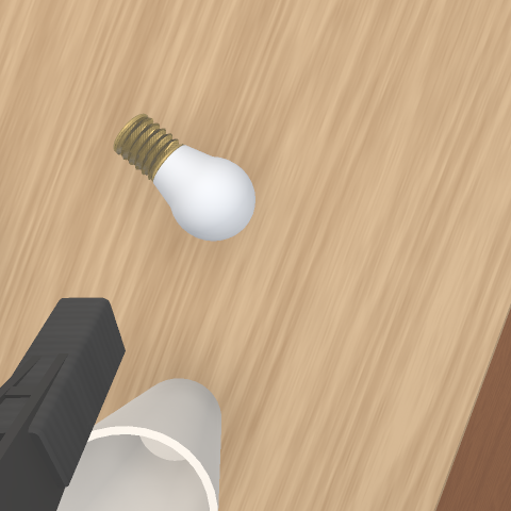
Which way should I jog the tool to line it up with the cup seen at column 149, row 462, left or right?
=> left
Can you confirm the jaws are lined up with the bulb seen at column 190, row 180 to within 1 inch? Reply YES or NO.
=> NO
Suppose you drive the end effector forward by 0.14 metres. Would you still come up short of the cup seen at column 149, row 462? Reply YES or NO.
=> NO
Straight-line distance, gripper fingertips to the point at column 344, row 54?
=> 9.3 inches
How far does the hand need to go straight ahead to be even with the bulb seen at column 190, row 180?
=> 6.1 inches
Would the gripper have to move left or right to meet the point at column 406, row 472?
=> right
